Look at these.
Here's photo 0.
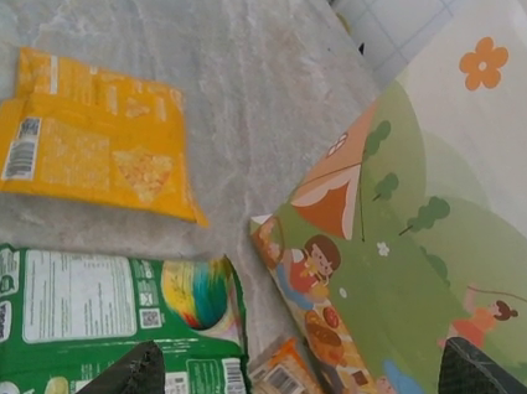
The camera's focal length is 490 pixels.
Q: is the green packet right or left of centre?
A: left
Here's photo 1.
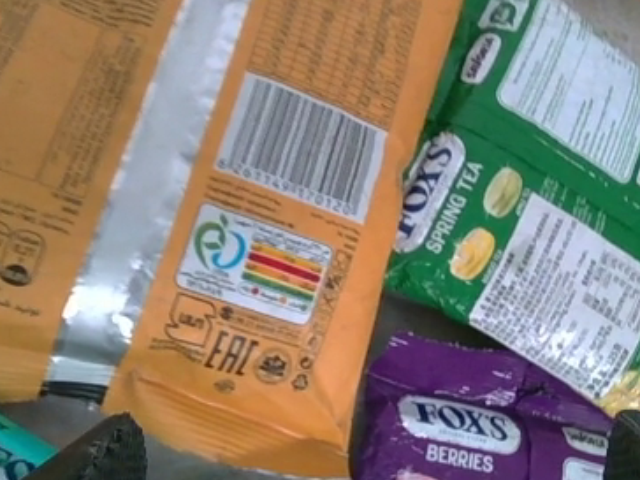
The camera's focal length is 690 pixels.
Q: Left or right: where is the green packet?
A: right
